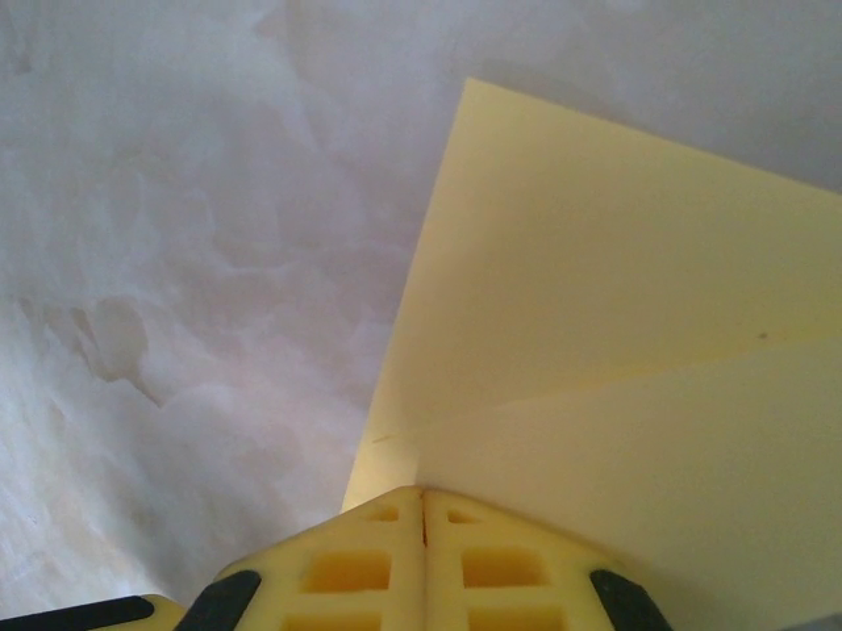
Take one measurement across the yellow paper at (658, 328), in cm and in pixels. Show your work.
Physical span ≈ 5.5 cm
Edge pixels: (594, 539), (712, 156)
Span in the image = √((712 − 594)² + (539 − 156)²) = 401 px
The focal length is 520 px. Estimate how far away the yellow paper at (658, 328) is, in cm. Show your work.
Distance from the camera = focal length × physical span ÷ span in the image = 520 × 5.5 ÷ 401 = 7.1 cm
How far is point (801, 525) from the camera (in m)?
0.06
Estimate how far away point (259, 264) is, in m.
0.10
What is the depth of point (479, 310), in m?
0.08
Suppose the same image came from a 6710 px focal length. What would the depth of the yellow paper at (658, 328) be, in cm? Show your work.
Distance from the camera = focal length × physical span ÷ span in the image = 6710 × 5.5 ÷ 401 = 92.0 cm
